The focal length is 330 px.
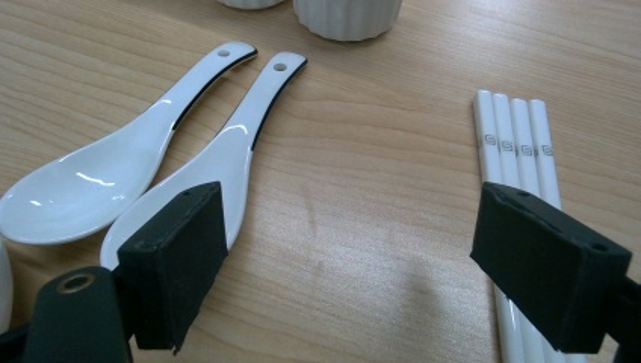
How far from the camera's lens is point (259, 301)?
120 millimetres

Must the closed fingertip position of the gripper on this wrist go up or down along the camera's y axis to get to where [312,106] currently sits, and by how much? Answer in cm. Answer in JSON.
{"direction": "up", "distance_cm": 4.5}

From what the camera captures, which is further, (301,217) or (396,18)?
(396,18)

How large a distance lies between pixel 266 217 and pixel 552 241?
0.321ft

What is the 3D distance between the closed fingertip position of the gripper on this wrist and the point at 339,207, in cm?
2.6

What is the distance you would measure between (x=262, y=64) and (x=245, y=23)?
0.037 metres

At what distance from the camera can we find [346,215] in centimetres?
13.6

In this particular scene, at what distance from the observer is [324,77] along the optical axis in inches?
6.81

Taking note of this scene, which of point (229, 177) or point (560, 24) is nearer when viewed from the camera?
point (229, 177)

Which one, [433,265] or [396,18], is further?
[396,18]

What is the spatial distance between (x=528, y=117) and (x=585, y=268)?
113 mm

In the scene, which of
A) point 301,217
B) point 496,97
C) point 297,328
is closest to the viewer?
point 297,328

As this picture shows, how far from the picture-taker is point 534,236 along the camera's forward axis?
73 mm

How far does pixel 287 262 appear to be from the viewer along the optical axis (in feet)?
0.416

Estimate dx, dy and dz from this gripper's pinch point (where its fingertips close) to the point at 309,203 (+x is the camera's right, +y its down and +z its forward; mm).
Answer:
(-13, 1, 26)

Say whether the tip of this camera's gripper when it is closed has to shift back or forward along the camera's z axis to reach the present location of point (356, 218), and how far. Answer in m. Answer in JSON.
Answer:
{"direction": "forward", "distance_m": 0.023}

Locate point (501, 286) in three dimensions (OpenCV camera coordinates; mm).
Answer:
(47, 27, 85)

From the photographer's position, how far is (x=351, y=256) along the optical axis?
0.128 metres

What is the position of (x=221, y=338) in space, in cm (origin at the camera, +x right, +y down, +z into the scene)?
(-3.4, 5.5, 11.4)

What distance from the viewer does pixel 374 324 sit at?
116 mm

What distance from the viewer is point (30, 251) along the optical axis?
0.421ft

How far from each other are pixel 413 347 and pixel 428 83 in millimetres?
125

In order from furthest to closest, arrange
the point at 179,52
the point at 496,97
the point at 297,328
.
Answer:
the point at 179,52 → the point at 496,97 → the point at 297,328

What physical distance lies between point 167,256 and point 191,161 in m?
0.079

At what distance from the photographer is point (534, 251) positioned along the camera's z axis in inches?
2.88

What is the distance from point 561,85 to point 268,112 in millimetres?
153

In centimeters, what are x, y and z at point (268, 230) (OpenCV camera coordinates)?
(-2.1, 2.0, 13.3)
